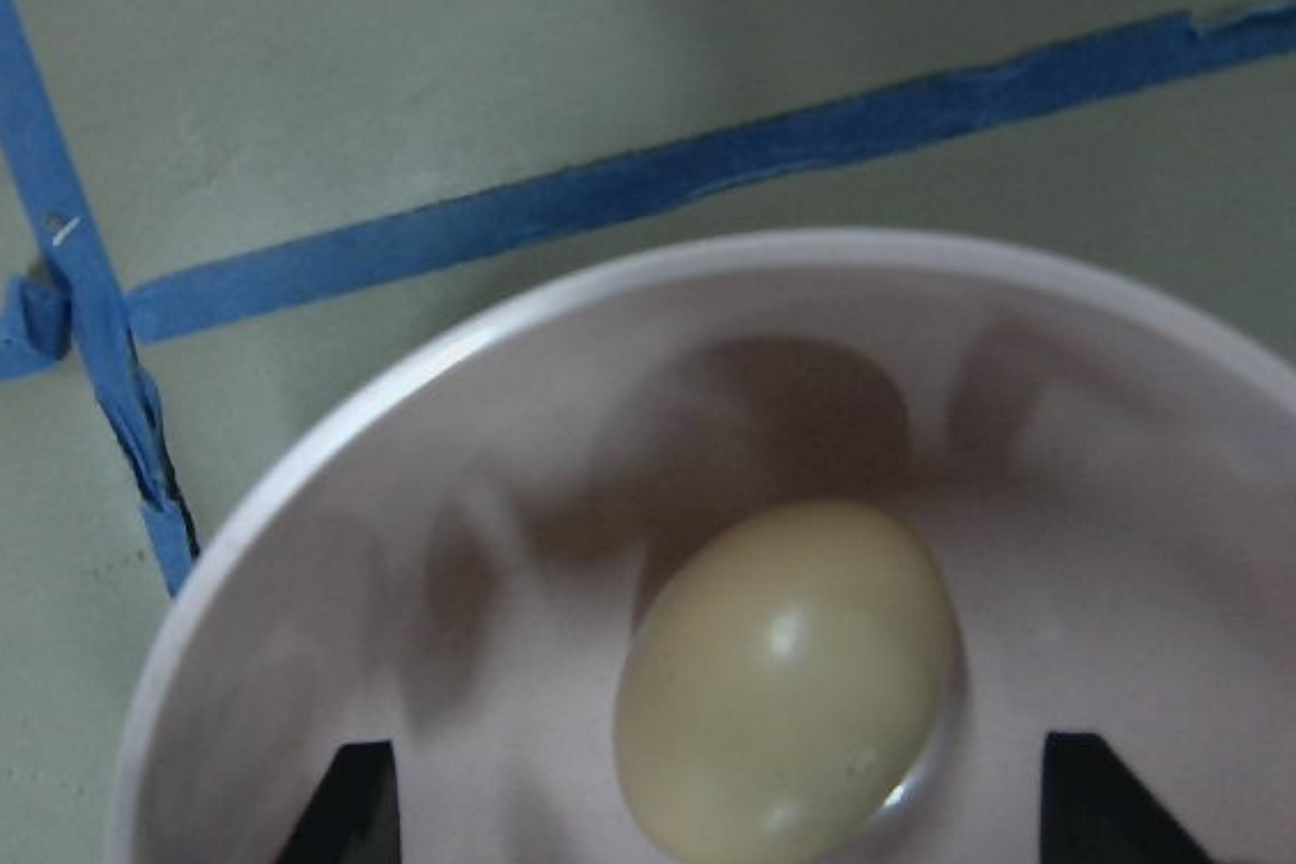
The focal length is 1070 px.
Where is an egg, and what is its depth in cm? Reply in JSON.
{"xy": [789, 667], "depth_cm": 14.1}
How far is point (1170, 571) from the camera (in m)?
0.139
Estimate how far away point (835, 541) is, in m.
0.145
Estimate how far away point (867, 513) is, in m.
0.149
